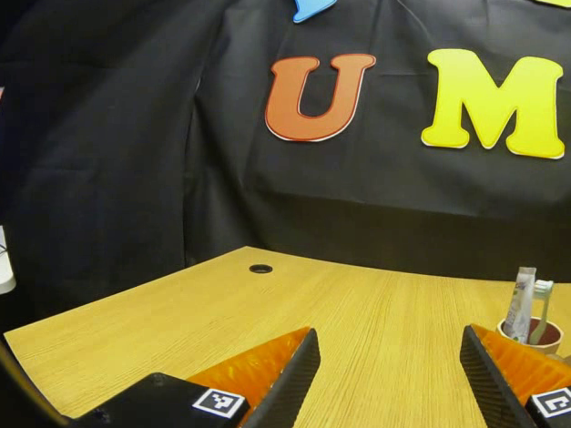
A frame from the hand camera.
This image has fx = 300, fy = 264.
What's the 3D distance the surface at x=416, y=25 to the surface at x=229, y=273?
0.809 m

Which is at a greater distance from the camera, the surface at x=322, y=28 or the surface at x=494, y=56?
The surface at x=322, y=28

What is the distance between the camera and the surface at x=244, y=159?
0.780 m

